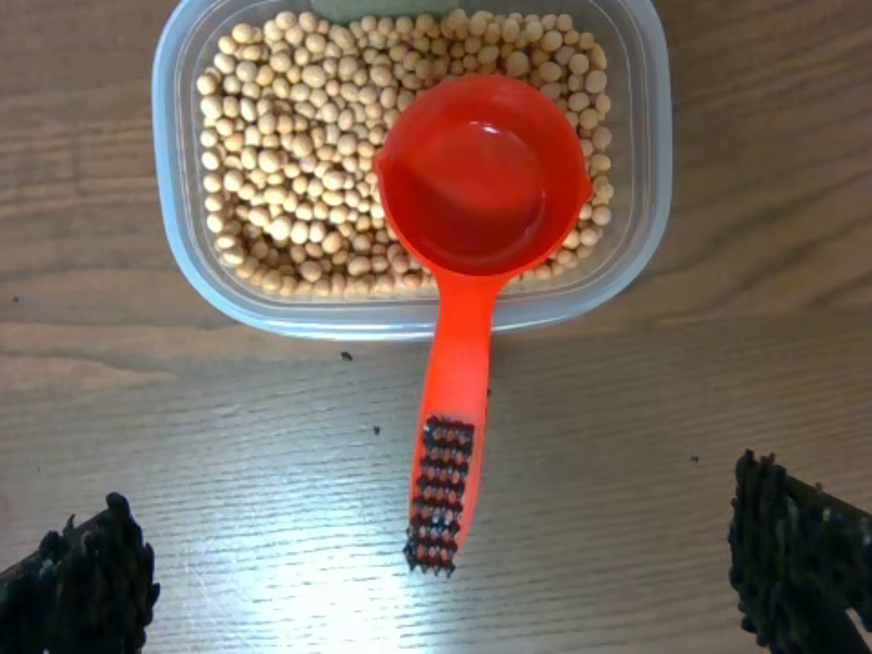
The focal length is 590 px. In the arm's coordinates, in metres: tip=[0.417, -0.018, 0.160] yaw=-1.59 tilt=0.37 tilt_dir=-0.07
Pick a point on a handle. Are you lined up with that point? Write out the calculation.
Handle: at (462, 346)
Where the gripper would land: (413, 418)
Gap right in the picture ≈ 0.016 m
Gap up in the picture ≈ 0.023 m
Picture right, in the arm's axes = (cos(yaw), sin(yaw)) = (cos(-1.59), sin(-1.59)) = (-0.019, -1.000)
Picture up, in the arm's axes = (-sin(yaw), cos(yaw)) = (1.000, -0.019)
Move = gap right × picture right + gap up × picture up = 0.016 × (-0.019, -1.000) + 0.023 × (1.000, -0.019) = (0.023, -0.016) m
Target = tip + move = (0.417, -0.018) + (0.023, -0.016) = (0.440, -0.034) m
Length of the move = √(0.023² + (-0.016)²) = 0.028 m
Lined up (within 0.02 m)? 0.028 ≥ 0.02, so no
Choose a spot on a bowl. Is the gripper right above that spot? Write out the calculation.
Bowl: at (538, 302)
Where the gripper would land: (413, 418)
Gap right in the picture ≈ 0.042 m
Gap up in the picture ≈ 0.037 m
Picture right, in the arm's axes = (cos(yaw), sin(yaw)) = (cos(-1.59), sin(-1.59)) = (-0.019, -1.000)
Picture up, in the arm's axes = (-sin(yaw), cos(yaw)) = (1.000, -0.019)
Move = gap right × picture right + gap up × picture up = 0.042 × (-0.019, -1.000) + 0.037 × (1.000, -0.019) = (0.036, -0.043) m
Target = tip + move = (0.417, -0.018) + (0.036, -0.043) = (0.453, -0.061) m
Length of the move = √(0.036² + (-0.043)²) = 0.056 m
Lined up (within 0.02 m)? 0.056 ≥ 0.02, so no
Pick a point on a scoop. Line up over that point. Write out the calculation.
Scoop: at (482, 173)
Where the gripper would land: (413, 418)
Gap right in the picture ≈ 0.022 m
Gap up in the picture ≈ 0.079 m
Picture right, in the arm's axes = (cos(yaw), sin(yaw)) = (cos(-1.59), sin(-1.59)) = (-0.019, -1.000)
Picture up, in the arm's axes = (-sin(yaw), cos(yaw)) = (1.000, -0.019)
Move = gap right × picture right + gap up × picture up = 0.022 × (-0.019, -1.000) + 0.079 × (1.000, -0.019) = (0.079, -0.024) m
Target = tip + move = (0.417, -0.018) + (0.079, -0.024) = (0.496, -0.042) m
Length of the move = √(0.079² + (-0.024)²) = 0.083 m
Already lined up (within 0.02 m)? 0.083 ≥ 0.02, so no
